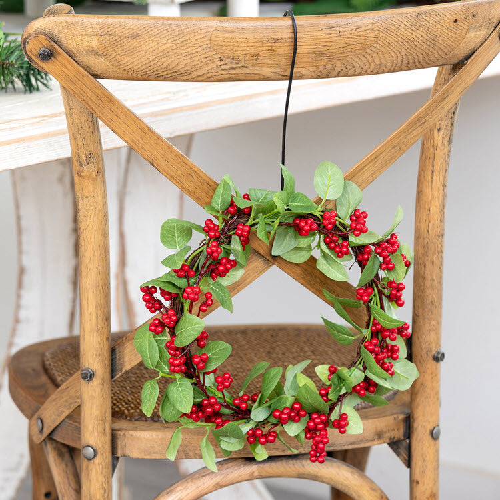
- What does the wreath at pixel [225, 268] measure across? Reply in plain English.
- 27.7 cm or so.
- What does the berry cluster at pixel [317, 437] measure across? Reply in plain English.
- 1.9 cm or so.
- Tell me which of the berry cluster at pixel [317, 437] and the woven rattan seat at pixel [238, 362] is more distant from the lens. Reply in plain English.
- That would be the woven rattan seat.
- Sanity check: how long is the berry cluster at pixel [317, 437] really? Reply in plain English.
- 4.2 cm end to end.
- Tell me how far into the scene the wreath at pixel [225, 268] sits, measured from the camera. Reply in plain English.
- 93.7 cm, roughly.
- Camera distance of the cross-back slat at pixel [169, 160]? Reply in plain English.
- The depth is 92.2 cm.
